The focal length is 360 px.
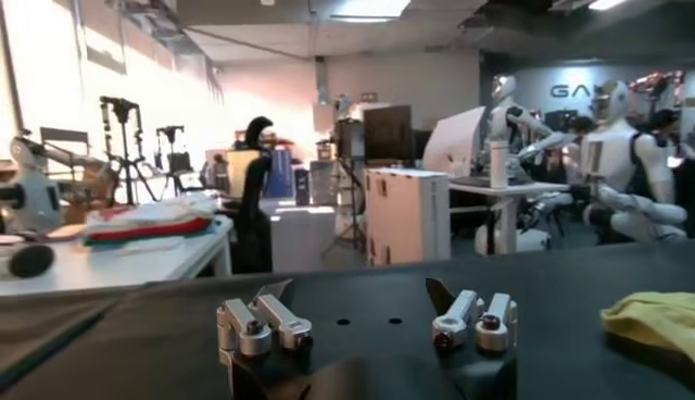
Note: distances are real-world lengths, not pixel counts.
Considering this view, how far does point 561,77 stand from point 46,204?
8.09 metres

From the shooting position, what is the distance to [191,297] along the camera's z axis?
1.641 ft

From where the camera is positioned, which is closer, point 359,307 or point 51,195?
point 359,307

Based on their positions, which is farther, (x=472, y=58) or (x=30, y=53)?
(x=472, y=58)

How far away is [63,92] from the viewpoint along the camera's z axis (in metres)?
4.54

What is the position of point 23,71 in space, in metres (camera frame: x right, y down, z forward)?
(-3.619, -1.444, 3.948)

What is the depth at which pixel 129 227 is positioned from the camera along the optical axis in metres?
0.83

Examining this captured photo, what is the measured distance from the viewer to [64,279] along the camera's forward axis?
1.986 ft

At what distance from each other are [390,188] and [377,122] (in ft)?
3.02

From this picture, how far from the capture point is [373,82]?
24.515 feet

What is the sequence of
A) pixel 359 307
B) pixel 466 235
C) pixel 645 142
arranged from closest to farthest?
1. pixel 359 307
2. pixel 645 142
3. pixel 466 235

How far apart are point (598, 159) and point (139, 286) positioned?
86.52 inches

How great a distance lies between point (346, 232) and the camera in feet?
13.16

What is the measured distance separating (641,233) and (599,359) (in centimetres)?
199.3

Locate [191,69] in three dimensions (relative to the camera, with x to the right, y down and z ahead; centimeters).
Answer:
(-303.5, -255.7, 688.6)

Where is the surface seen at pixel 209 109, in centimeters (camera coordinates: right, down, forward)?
(-278.9, -183.9, 713.8)

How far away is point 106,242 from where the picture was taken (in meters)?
0.82

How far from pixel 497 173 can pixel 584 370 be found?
1251 mm

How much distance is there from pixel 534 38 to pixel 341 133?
5858 mm

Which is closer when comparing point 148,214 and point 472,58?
point 148,214

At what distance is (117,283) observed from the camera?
58.0 cm

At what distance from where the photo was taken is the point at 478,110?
2.49 metres

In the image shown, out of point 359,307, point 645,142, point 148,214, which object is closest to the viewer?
point 359,307
